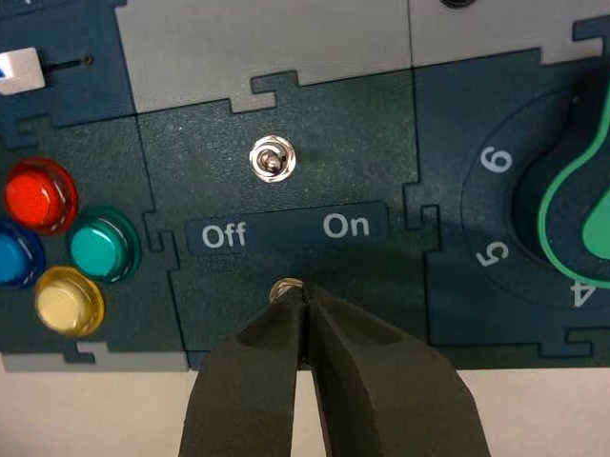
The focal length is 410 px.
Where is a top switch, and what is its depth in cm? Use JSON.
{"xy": [10, 73], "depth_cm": 14.1}
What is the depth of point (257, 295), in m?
0.160
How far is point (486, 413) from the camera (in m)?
0.156
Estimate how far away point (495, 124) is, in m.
0.129
